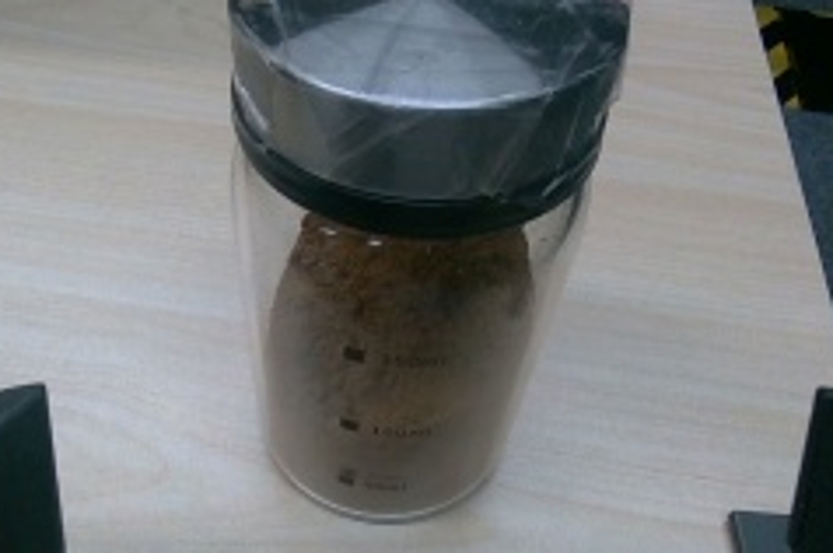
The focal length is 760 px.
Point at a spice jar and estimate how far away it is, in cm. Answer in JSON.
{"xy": [428, 50], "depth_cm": 8.4}
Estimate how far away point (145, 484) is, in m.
0.156
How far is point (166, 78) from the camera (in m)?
0.244
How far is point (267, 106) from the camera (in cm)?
8.7
